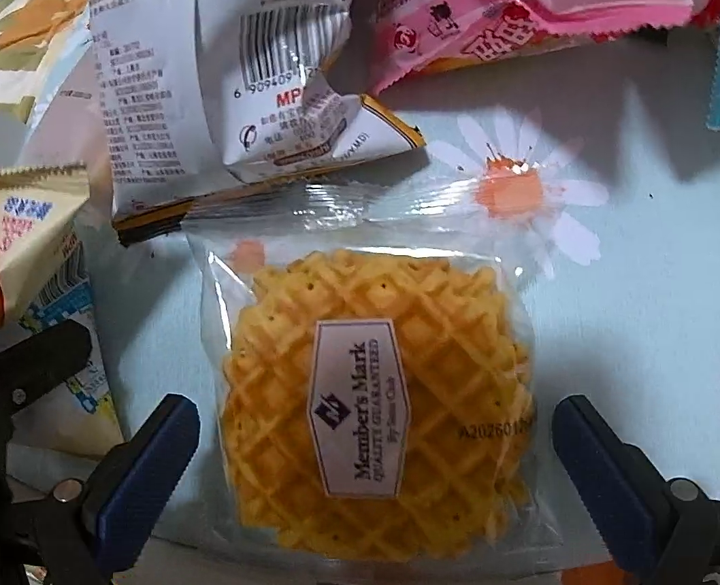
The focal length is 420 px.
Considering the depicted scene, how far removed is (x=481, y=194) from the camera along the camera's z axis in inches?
5.59

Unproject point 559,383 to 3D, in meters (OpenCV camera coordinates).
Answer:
(0.066, 0.031, 0.125)

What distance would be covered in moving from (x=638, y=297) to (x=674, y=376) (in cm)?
3.3

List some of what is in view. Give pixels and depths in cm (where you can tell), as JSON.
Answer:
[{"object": "clear-wrapped waffle cookie packet", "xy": [373, 395]}, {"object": "light-blue daisy cloth", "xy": [679, 239], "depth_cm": 12.4}]

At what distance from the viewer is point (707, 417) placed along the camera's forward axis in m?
0.109

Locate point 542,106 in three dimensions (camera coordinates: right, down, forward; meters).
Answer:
(0.073, -0.074, 0.143)

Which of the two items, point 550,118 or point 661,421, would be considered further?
point 550,118

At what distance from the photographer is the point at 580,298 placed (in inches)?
5.06

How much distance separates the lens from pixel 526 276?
5.26 inches

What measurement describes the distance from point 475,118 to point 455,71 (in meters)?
0.026

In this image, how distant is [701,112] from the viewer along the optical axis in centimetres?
12.7

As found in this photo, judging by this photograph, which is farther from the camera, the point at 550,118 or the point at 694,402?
the point at 550,118

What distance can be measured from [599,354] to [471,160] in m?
0.083

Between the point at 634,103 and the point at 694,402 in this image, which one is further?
the point at 634,103

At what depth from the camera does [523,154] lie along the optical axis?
14.2 cm

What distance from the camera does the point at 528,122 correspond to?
14.3 cm

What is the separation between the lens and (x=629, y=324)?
0.123 meters
